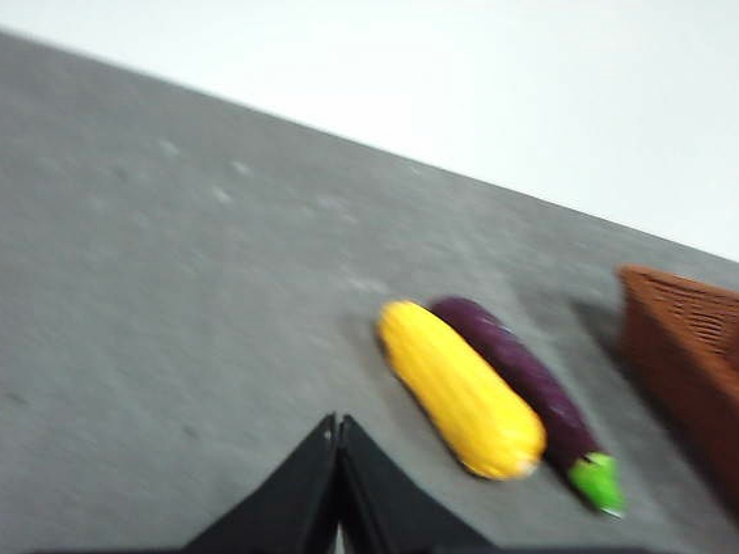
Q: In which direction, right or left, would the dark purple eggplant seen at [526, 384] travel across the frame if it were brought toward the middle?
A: left
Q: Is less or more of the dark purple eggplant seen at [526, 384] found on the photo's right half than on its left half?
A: more
